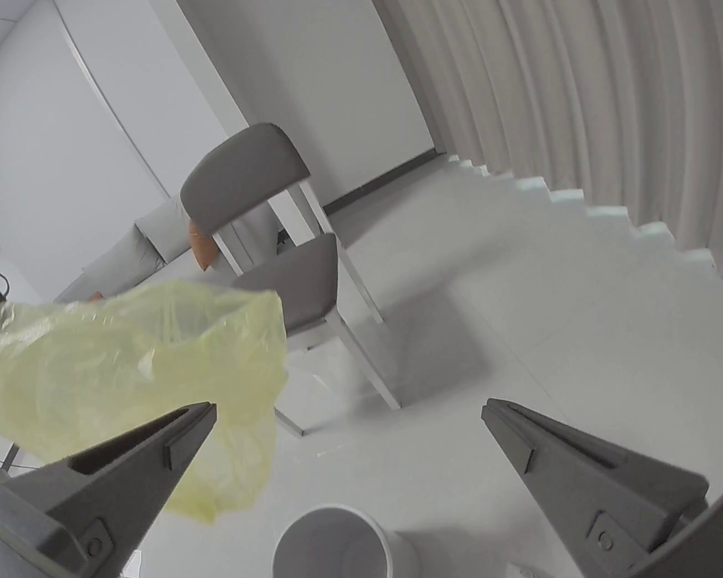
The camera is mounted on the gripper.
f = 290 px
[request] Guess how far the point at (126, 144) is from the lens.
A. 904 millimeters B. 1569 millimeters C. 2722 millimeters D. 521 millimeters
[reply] B
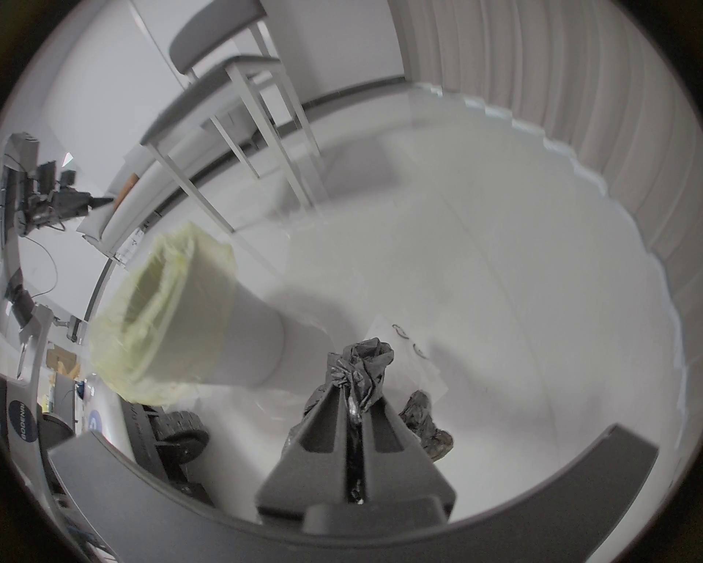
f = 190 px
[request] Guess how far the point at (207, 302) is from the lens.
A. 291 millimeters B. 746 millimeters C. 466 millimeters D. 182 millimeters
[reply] D
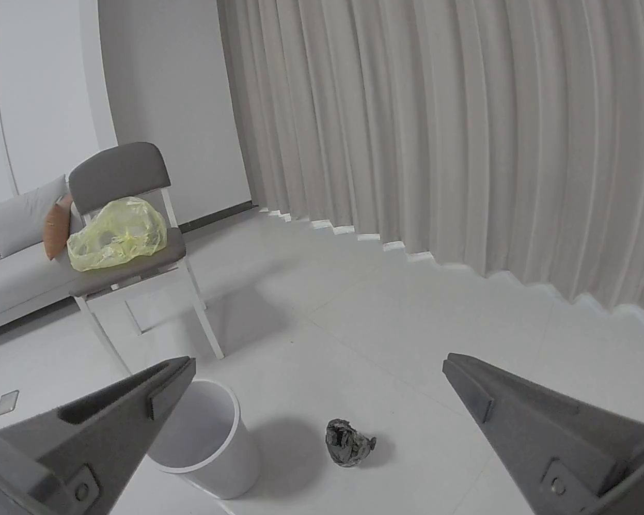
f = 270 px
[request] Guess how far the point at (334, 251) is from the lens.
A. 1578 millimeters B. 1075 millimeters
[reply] A
